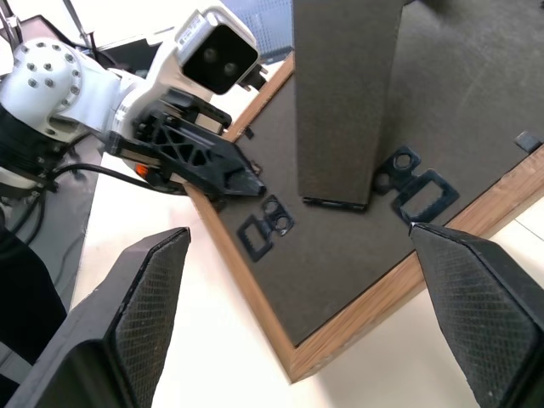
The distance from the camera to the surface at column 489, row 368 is 3 inches.
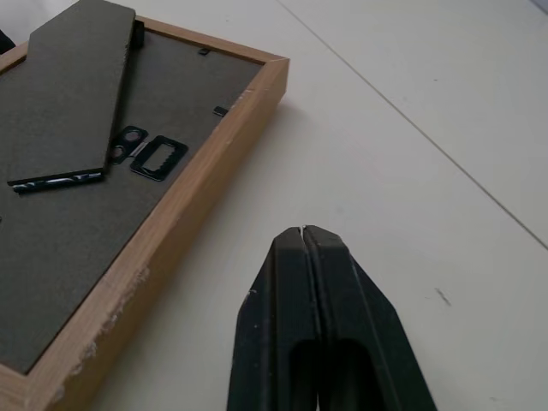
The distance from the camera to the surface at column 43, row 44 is 6 inches.
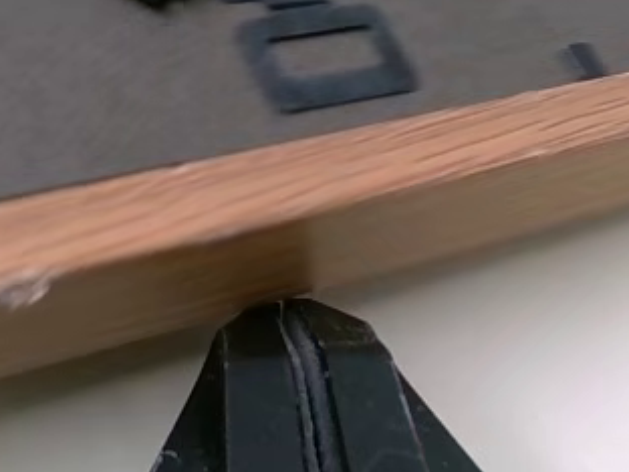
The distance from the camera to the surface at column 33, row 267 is 3 inches.
